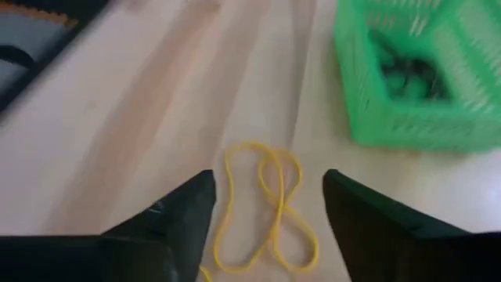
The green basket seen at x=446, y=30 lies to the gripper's right.
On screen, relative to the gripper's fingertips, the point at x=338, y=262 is lower.
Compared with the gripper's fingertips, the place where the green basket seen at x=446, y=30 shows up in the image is higher.
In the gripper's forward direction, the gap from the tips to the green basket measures 13.6cm.
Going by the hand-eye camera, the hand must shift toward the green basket up.
